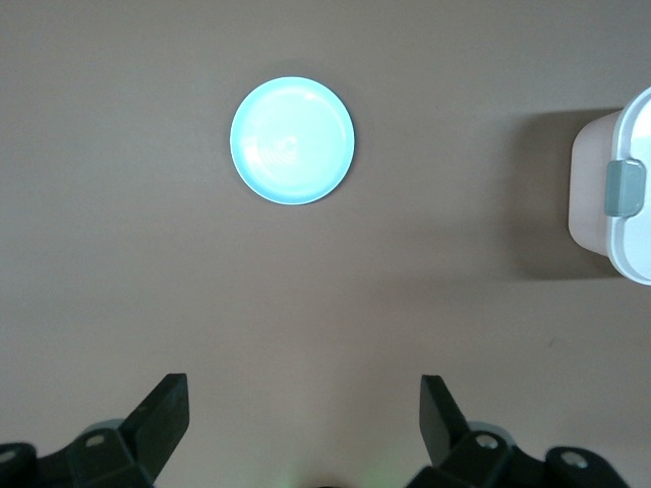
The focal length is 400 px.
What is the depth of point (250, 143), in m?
0.59
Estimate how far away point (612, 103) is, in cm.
57.9
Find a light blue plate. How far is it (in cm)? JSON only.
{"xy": [292, 134], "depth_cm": 59.4}
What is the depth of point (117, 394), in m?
0.68
